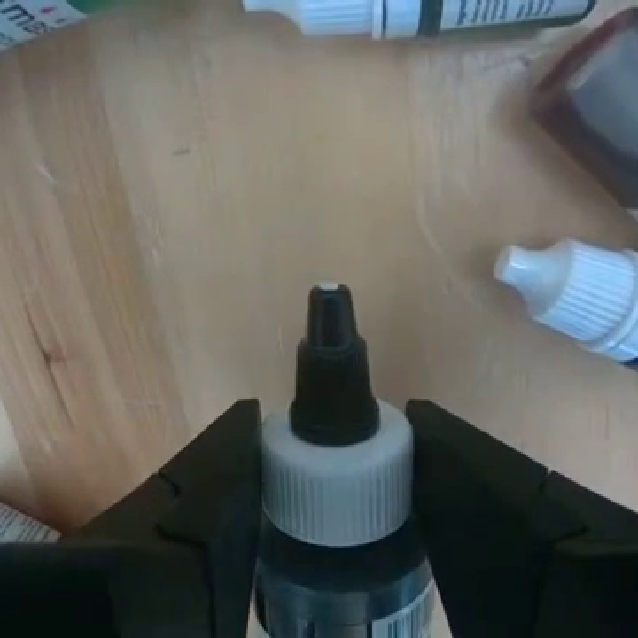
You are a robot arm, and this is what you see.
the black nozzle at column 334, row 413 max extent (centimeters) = 2.5
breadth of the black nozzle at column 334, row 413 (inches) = 0.4
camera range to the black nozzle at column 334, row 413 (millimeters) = 89
